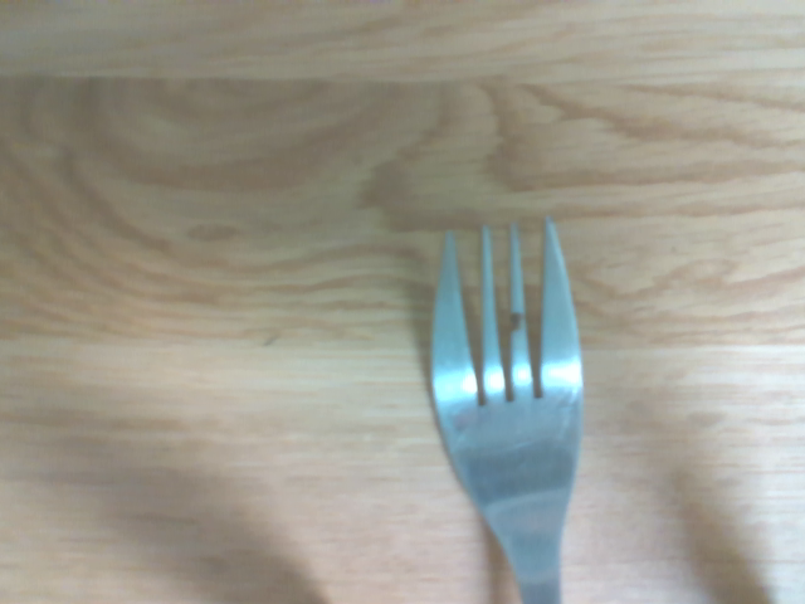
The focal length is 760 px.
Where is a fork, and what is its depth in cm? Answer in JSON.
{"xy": [510, 403], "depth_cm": 14.6}
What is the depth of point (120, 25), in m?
0.148
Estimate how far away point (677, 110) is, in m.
0.148
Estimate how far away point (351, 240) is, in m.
0.148
